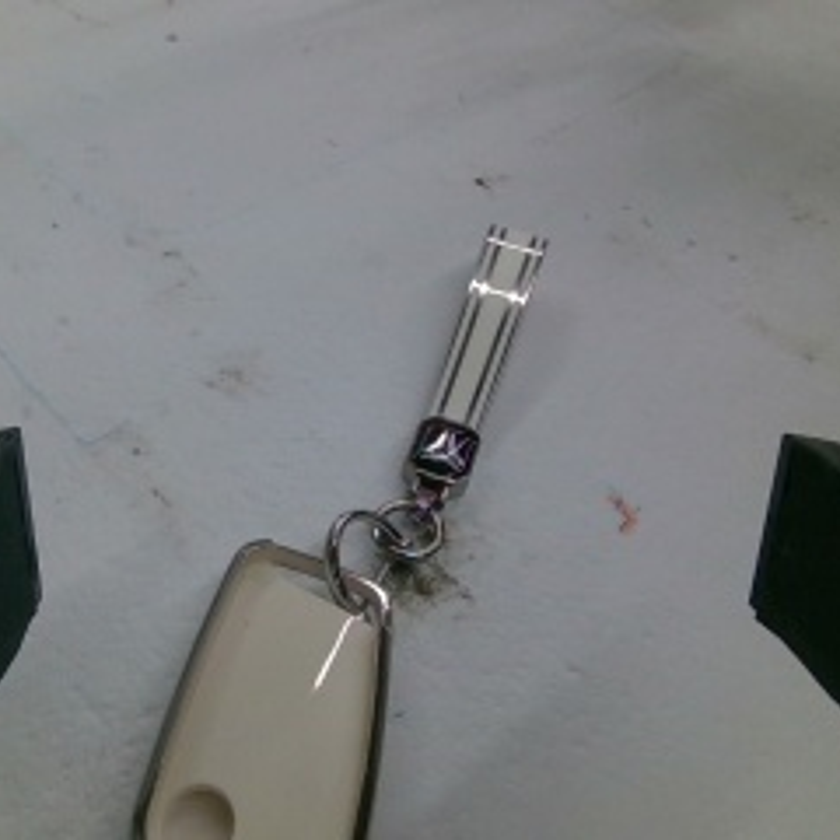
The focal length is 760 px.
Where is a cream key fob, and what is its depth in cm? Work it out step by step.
Position in the image: (264, 764)
Edge pixels: (181, 685), (380, 725)
Size in the image = √((380 - 181)² + (725 - 685)²) = 203 px
True size ≈ 3.8 cm
Distance = focal length · true size / size in the image = 760 · 3.8 / 203 = 14.2 cm
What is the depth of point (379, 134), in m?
0.287
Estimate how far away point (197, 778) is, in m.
0.133
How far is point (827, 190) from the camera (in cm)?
28.2
